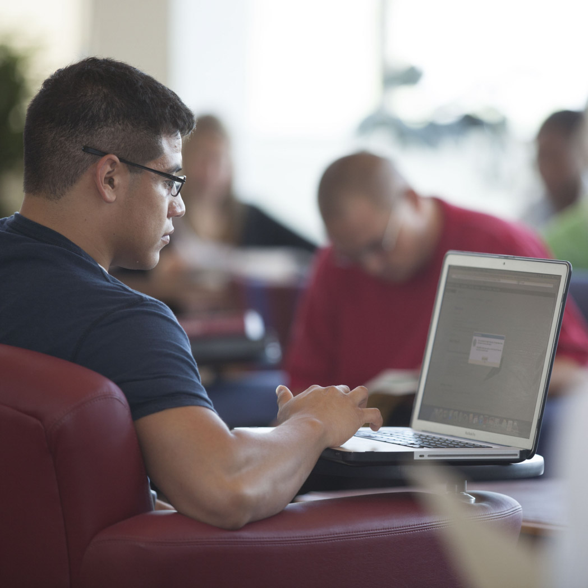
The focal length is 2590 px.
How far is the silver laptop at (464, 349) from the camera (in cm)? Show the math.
Endpoints: (324, 451), (535, 451)
Actual size ≈ 26.5 cm
Size in pixels = 535 - 324 = 211 px
Distance from the camera = focal length · actual size / size in pixels = 2590 · 26.5 / 211 = 325.3 cm
